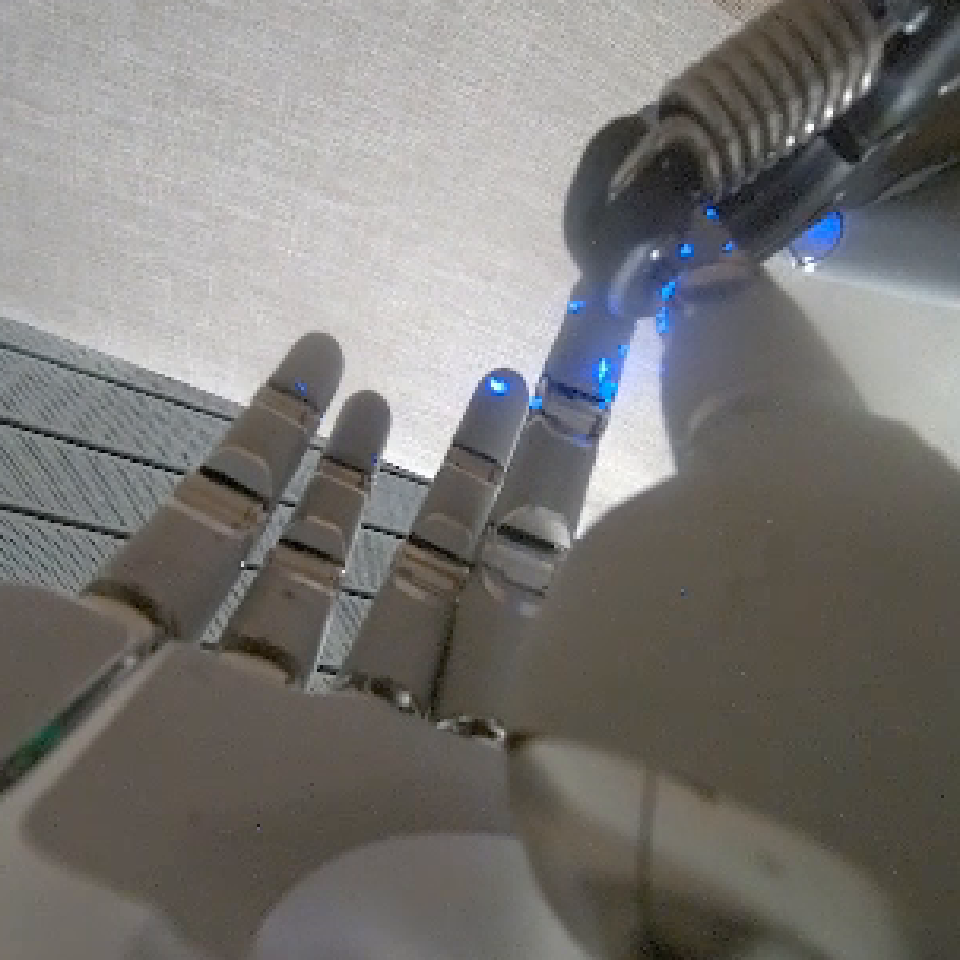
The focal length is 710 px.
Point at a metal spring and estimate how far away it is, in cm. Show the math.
Location: (784, 74)
Opposite edges: (687, 147), (872, 15)
Size in pixels = sqrt((872 - 687)^2 + (147 - 15)^2) = 227 px
True size: about 3.6 cm
Depth = focal length * true size / size in pixels = 710 * 3.6 / 227 = 11.3 cm
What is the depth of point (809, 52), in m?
0.115
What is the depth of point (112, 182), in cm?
59.9
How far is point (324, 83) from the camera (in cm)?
54.8
